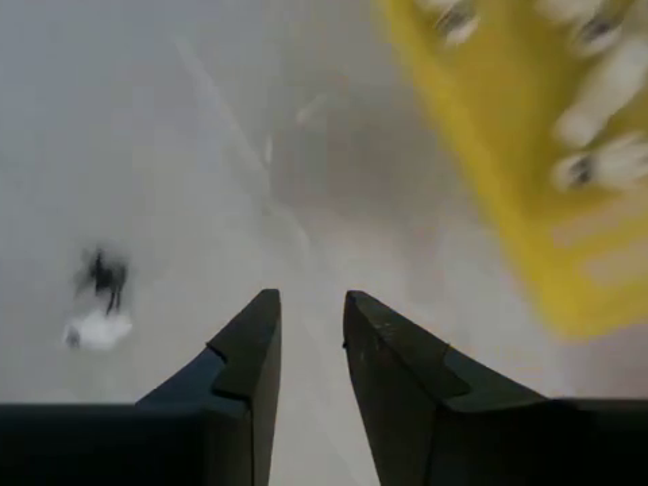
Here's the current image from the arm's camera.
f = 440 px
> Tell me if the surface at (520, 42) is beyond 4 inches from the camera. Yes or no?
Yes.
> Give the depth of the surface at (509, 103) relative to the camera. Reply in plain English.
Approximately 6.3 inches.
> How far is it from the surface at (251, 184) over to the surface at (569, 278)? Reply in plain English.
4.7 inches or so.
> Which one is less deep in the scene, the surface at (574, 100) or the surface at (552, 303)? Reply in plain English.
The surface at (552, 303) is nearer the lens.
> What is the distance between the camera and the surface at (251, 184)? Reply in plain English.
Around 7.3 inches.
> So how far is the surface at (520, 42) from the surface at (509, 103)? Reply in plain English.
Best guess: 0.8 inches.
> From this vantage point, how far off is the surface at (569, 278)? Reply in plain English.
The surface at (569, 278) sits about 5.3 inches away.
